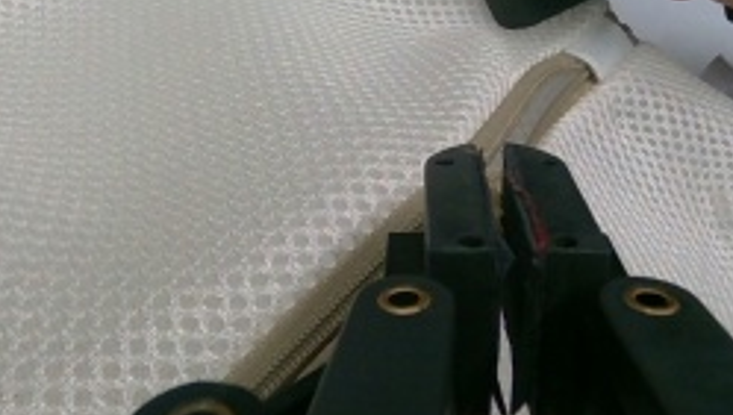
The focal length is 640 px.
> Depth of pixel column 510, row 107 from the viewer?
Options: 0.076 m | 0.049 m | 0.117 m | 0.181 m
0.181 m
> Pixel column 646, row 389 is how far from the camera?
Options: 0.119 m | 0.060 m
0.060 m
> What distance is pixel column 216, row 51 from the camera at?
Options: 0.185 m | 0.121 m | 0.080 m | 0.052 m
0.185 m
